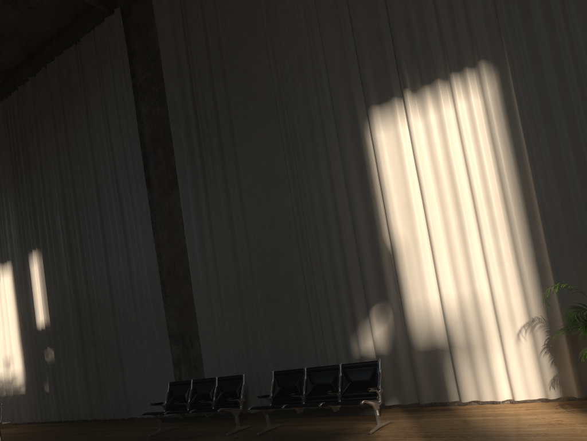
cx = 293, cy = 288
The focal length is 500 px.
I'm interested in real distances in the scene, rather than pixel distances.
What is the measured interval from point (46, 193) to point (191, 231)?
511 cm

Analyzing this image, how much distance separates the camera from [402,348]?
7.28 meters

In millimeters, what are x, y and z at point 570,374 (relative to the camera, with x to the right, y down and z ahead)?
(3319, 1021, 6033)

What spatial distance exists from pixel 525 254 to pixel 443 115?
2161mm

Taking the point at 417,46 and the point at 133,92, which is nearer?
the point at 417,46

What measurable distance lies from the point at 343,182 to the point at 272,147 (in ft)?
4.89

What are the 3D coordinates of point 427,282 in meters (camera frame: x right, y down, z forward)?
(1.86, -0.09, 7.01)

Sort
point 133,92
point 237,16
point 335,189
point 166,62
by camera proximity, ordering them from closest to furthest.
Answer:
point 335,189
point 237,16
point 166,62
point 133,92

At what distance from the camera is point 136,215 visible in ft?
34.8

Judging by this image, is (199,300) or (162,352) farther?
(162,352)

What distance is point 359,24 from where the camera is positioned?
748 cm

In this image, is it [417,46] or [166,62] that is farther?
[166,62]

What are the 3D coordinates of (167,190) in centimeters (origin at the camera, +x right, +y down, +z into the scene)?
(-255, -199, 1022)

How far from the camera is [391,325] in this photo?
731cm

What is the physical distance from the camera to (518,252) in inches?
248

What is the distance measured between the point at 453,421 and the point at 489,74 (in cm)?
442

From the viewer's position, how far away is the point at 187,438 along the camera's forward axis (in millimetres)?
7835

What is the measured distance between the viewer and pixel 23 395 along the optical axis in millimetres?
13352

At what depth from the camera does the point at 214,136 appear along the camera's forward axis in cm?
916

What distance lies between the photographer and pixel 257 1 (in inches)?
338

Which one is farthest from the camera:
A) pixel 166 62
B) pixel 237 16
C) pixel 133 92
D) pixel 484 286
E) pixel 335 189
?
pixel 133 92

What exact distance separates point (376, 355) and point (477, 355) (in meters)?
1.45

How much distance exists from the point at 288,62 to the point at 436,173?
326 centimetres
